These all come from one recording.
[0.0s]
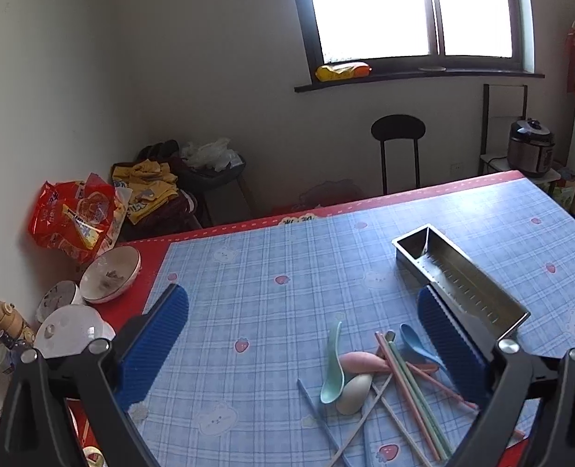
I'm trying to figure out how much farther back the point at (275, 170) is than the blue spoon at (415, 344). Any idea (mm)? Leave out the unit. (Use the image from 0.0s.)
1040
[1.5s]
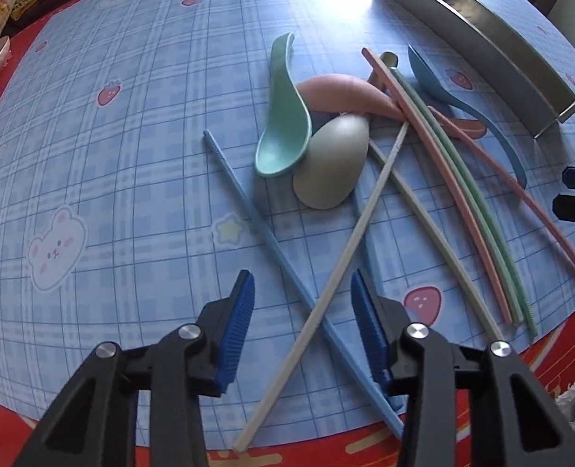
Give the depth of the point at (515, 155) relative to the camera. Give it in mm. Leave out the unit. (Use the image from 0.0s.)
1128
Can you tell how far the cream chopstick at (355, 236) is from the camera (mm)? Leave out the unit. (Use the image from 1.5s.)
156
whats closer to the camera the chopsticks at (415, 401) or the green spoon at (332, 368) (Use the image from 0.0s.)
chopsticks
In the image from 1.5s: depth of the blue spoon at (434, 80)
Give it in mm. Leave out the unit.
175
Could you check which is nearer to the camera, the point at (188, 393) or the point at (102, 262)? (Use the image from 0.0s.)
point at (188, 393)
